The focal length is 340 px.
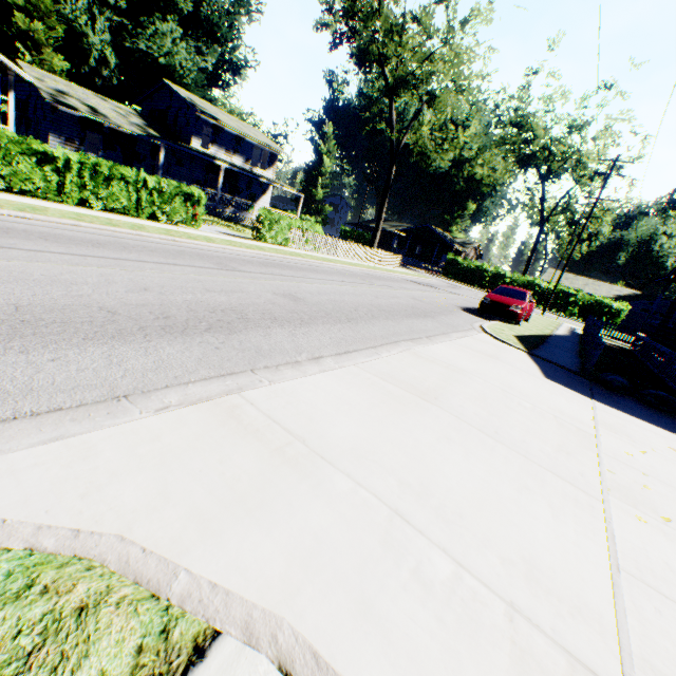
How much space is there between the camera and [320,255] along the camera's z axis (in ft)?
71.9

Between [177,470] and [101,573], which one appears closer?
[101,573]

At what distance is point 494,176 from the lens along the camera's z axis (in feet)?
238

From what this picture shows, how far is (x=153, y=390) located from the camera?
121 inches

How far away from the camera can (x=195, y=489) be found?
215 cm

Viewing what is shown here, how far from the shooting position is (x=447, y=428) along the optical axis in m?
3.91

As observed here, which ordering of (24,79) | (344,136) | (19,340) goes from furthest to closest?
(344,136), (24,79), (19,340)

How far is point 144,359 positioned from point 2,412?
1.26m

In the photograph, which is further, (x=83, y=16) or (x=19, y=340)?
(x=83, y=16)

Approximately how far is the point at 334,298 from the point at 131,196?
31.4ft

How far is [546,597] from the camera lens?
85.6 inches

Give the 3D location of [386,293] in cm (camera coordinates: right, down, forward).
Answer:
(199, -186, 1398)

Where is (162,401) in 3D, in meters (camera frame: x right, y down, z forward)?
(-1.53, 0.56, 2.94)

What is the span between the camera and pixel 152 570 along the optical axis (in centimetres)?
159

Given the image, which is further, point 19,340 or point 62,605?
point 19,340

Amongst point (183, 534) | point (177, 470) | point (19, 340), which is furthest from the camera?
point (19, 340)

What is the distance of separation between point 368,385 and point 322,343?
139 cm

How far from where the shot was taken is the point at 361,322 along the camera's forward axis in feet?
25.7

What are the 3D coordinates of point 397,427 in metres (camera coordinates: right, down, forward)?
(0.64, 0.95, 3.61)

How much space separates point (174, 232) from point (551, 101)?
4895cm

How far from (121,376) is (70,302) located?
2.08 m

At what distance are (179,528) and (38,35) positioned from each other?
4914cm

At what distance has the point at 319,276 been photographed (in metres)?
13.2
